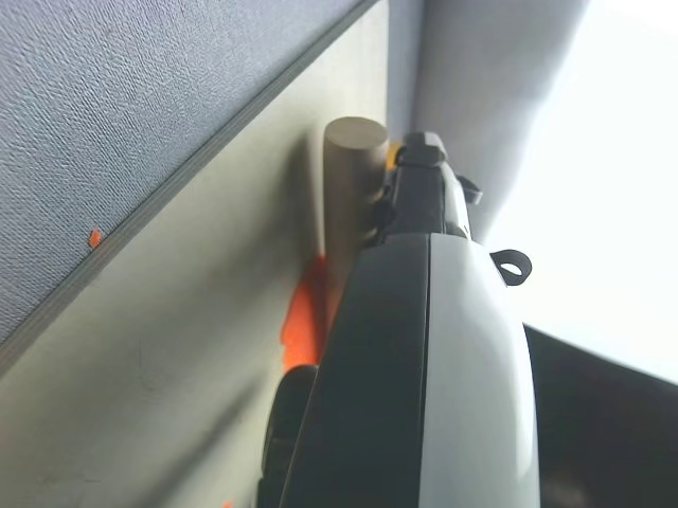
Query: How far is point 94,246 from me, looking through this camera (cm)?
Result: 8.2
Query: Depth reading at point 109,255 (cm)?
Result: 8.4
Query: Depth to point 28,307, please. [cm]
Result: 7.4
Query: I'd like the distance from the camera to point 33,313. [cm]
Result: 7.5
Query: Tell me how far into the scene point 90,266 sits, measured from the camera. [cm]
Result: 8.2
